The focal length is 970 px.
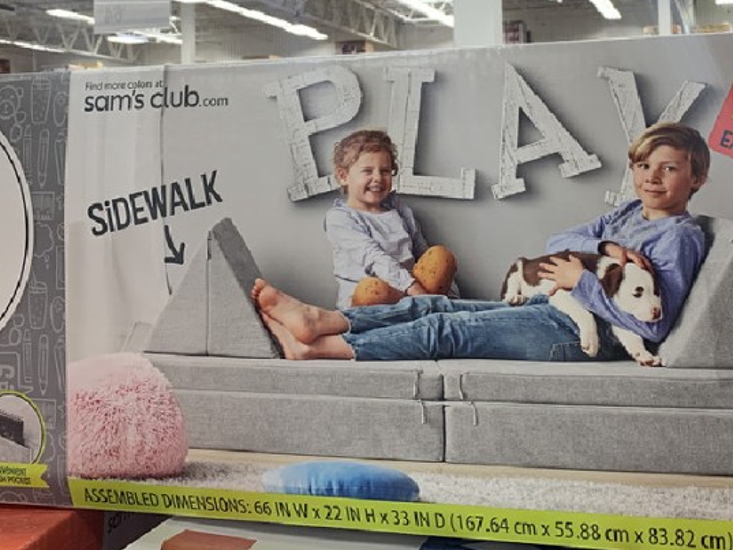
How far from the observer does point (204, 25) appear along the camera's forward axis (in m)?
12.1

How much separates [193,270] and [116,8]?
402 inches

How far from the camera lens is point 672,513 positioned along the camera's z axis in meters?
0.77

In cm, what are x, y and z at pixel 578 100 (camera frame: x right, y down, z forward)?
(17, -14, 77)

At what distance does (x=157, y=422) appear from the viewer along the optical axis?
0.95 m

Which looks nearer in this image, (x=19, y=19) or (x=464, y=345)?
(x=464, y=345)

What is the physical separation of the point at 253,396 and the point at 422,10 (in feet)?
36.1

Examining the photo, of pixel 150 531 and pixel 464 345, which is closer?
pixel 464 345

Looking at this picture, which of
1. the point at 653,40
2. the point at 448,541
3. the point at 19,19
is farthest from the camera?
the point at 19,19

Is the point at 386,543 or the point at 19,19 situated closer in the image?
the point at 386,543

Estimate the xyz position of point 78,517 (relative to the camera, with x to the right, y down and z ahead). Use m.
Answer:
(-0.29, 0.25, 1.02)

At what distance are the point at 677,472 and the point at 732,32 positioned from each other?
1.17 ft

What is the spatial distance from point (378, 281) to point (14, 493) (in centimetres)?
47

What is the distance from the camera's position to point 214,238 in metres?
0.90

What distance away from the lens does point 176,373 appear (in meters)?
0.93

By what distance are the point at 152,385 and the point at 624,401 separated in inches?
17.6

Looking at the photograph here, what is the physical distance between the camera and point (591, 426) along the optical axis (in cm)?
78

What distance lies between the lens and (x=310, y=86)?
2.83 ft

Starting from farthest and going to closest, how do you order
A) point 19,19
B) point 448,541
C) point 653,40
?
point 19,19, point 448,541, point 653,40

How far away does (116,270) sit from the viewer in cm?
95

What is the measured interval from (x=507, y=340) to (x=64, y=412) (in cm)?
46

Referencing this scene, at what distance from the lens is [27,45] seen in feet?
53.2

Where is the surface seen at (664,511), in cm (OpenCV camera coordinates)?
(24, 19, 78)
